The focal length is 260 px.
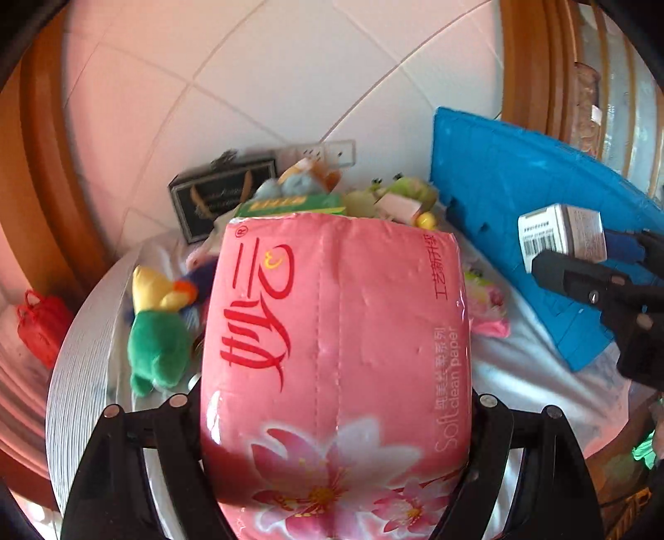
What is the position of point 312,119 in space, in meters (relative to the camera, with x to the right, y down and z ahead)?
(-0.050, -0.445, 0.602)

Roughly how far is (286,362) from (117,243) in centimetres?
89.6

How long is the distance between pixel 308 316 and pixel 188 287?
0.997ft

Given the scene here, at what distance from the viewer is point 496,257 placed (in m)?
0.409

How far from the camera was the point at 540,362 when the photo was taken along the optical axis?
10.93 inches

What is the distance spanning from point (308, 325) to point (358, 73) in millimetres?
758

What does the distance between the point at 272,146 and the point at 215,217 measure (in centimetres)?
25.3

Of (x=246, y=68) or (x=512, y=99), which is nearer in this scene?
(x=246, y=68)

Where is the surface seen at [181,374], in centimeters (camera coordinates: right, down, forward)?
(-18.8, 11.8, 26.7)

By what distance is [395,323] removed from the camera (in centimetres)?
7.3

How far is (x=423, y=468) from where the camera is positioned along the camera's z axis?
56mm

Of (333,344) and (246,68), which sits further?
(246,68)

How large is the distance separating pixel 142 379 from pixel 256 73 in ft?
2.319

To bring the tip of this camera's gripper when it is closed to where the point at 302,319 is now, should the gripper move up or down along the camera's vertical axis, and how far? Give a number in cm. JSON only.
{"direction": "up", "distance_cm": 2.4}

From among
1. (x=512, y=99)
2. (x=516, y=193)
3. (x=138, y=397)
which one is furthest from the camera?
(x=512, y=99)

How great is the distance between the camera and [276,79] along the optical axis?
503 millimetres

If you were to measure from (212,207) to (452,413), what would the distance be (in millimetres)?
618

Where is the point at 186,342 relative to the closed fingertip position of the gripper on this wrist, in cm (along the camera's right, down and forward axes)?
(-18.4, 4.4, 15.2)

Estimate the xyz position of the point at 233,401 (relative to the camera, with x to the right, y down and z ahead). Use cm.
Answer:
(-2.8, 3.4, 6.3)

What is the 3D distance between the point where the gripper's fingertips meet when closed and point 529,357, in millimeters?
352

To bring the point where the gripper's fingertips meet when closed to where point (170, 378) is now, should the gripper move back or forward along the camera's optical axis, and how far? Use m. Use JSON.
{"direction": "forward", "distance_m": 0.120}

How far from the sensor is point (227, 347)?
69 millimetres

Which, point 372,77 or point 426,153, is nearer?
point 372,77

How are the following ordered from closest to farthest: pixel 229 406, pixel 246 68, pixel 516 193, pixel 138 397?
pixel 229 406 < pixel 138 397 < pixel 516 193 < pixel 246 68

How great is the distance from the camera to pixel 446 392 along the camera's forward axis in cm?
6.6

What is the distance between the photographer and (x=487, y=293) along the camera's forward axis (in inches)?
13.05

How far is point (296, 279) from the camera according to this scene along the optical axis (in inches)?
2.98
